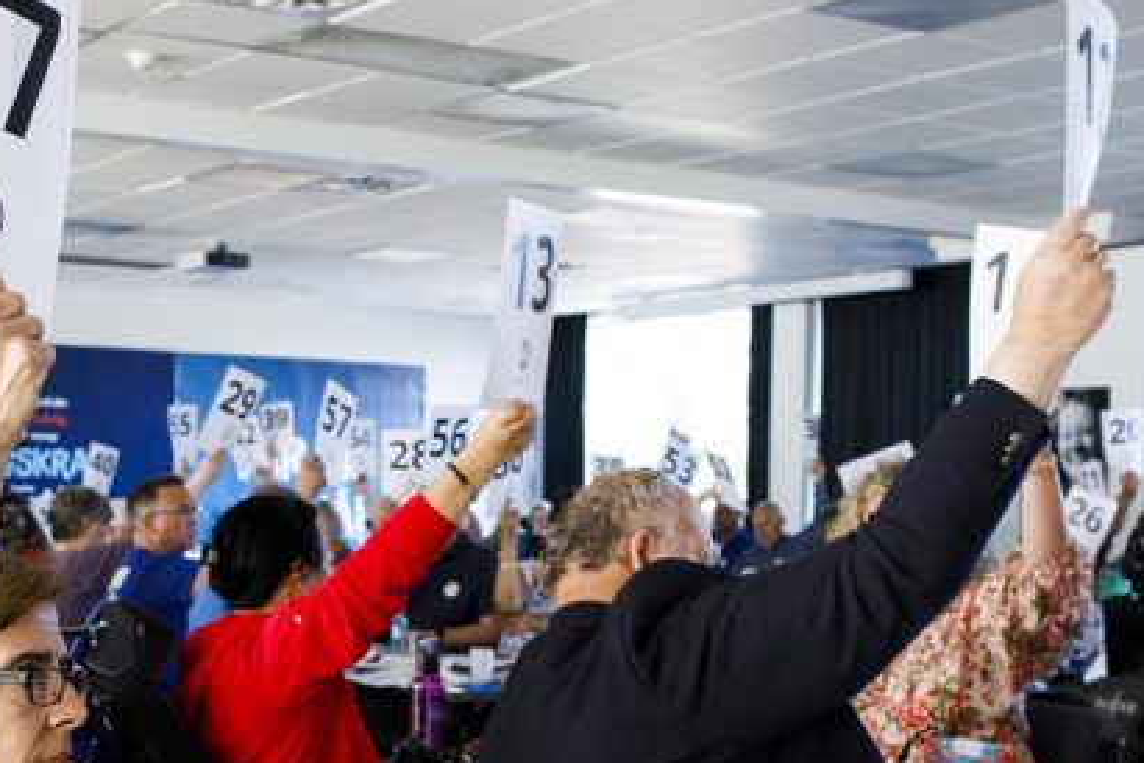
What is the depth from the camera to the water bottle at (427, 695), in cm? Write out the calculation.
Edge pixels: (428, 638), (428, 753)
Real span parallel to the image plane ≈ 28.8 cm
Span in pixels = 753 - 638 = 115 px
Focal length ≈ 2060 px
Depth = focal length × real span / span in pixels = 2060 × 28.8 / 115 = 515.9 cm
